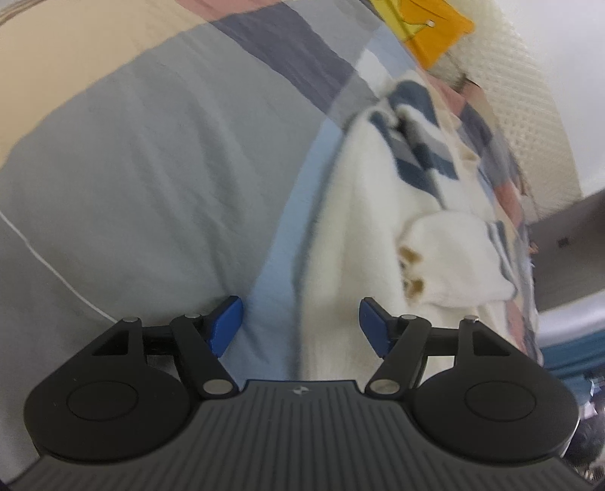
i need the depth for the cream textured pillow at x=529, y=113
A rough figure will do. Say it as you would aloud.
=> thirty-six inches
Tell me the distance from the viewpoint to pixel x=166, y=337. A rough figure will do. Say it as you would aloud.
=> three inches
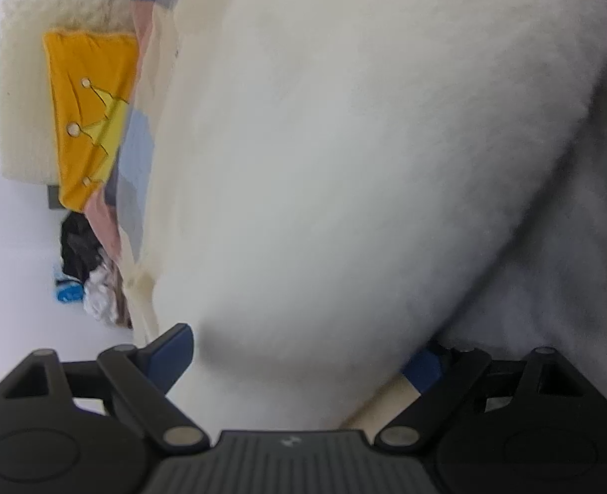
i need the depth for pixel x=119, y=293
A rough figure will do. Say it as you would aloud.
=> fifty inches
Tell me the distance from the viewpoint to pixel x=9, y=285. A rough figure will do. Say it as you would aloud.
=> forty-nine inches
